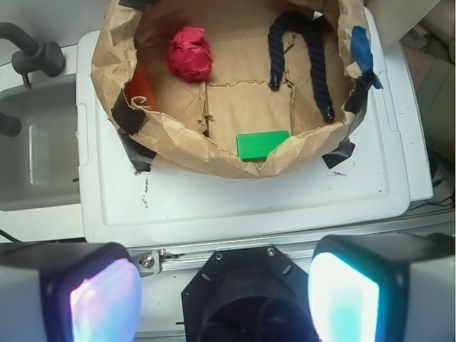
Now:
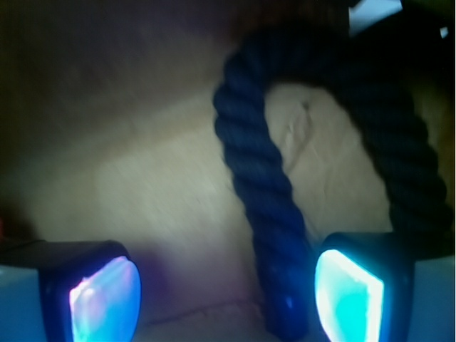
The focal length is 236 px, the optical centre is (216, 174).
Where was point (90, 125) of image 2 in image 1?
[232, 28]
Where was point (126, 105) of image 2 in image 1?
[243, 25]
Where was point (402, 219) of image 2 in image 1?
[312, 71]
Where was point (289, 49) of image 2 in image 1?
[292, 19]
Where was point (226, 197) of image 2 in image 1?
[265, 55]
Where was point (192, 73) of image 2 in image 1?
[264, 20]
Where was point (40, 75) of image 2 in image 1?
[225, 9]
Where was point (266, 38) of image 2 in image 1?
[287, 15]
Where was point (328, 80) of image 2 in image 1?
[301, 31]
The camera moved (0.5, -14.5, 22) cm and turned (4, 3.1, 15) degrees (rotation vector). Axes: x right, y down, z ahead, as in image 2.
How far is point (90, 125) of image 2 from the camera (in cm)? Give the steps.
Match in image 1: (232, 28)
Lens distortion: too large to triangulate
Depth by eye ~ 8.6 cm
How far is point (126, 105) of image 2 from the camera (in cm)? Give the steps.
Match in image 1: (243, 25)
Lens distortion: too large to triangulate
Depth by eye ~ 8.6 cm
